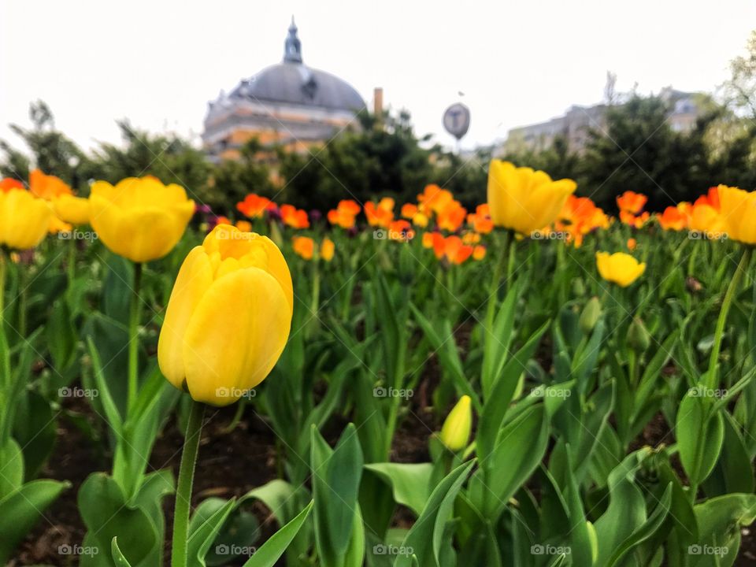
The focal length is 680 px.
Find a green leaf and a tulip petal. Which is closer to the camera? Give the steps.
Green leaf: pixel (502, 397), depth ≈ 40.9 cm
Tulip petal: pixel (183, 314), depth ≈ 25.3 cm
Comparison: 25.3 < 40.9
Closer: tulip petal
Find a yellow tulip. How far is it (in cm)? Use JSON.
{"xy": [227, 316], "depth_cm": 24.7}
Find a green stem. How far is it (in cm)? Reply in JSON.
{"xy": [133, 337], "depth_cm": 43.2}
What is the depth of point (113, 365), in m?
0.53
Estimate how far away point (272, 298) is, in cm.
24.7
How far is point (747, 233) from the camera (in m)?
0.43
